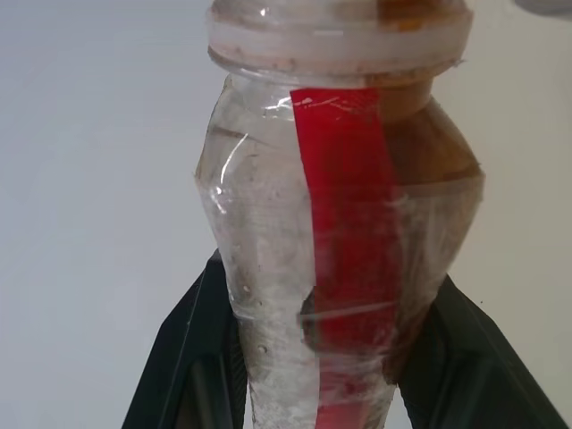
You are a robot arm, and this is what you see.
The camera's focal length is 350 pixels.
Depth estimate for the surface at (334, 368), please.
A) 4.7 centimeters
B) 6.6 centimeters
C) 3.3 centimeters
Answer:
B) 6.6 centimeters
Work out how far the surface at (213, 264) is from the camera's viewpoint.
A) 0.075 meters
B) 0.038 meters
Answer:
A) 0.075 meters
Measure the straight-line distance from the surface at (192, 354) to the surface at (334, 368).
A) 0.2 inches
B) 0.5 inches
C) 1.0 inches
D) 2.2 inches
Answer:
C) 1.0 inches
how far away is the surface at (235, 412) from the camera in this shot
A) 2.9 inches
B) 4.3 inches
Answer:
A) 2.9 inches
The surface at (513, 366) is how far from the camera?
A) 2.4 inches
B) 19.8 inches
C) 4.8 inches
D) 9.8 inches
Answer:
A) 2.4 inches
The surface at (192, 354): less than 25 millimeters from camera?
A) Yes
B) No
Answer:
B) No
